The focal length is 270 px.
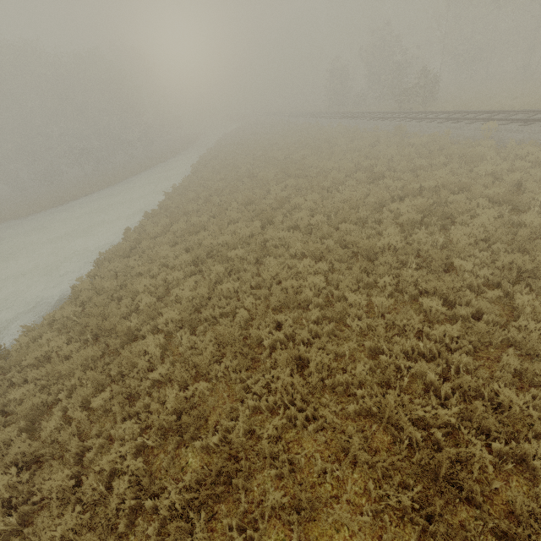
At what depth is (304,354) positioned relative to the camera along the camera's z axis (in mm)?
5770

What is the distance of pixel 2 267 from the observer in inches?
686

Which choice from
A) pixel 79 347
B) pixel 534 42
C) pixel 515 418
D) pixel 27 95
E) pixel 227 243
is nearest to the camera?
pixel 515 418

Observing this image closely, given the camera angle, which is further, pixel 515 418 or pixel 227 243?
pixel 227 243

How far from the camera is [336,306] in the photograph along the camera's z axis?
636cm

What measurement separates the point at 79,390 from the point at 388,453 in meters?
6.47

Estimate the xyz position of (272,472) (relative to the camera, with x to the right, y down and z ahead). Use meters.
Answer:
(0.03, 3.17, 4.26)

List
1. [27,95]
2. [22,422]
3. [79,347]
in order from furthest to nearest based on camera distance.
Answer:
[27,95] > [79,347] > [22,422]

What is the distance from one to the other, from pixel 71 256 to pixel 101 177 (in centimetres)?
2445

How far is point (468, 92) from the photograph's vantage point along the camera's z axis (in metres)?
25.4

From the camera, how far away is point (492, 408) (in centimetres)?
436

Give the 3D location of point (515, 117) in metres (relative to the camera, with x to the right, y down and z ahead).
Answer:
(13.26, -8.31, 14.66)

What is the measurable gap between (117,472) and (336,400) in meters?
4.28

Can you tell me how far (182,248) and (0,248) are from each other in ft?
65.7

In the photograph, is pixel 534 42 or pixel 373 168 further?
pixel 534 42

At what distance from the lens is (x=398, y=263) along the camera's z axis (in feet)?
23.7

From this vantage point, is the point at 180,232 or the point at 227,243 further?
the point at 180,232

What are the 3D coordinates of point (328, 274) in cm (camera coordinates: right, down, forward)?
(179, 12, 836)

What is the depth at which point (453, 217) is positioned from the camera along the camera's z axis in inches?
349

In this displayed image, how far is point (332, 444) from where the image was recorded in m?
4.55

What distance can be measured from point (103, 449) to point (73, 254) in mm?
14680
